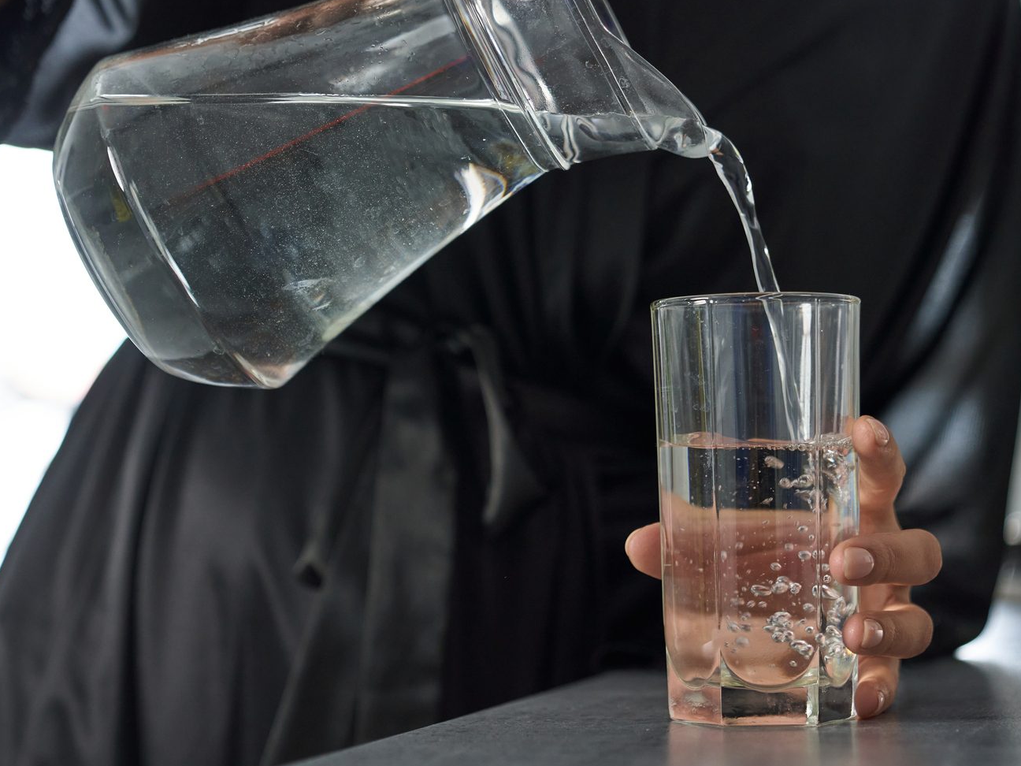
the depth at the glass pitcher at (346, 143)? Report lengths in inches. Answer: 29.6 in.
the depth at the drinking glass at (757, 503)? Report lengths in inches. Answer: 26.7 in.
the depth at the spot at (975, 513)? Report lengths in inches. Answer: 37.8 in.
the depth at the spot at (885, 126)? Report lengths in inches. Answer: 43.8 in.
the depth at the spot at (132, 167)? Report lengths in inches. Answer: 30.0 in.
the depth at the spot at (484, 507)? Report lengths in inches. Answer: 38.3 in.
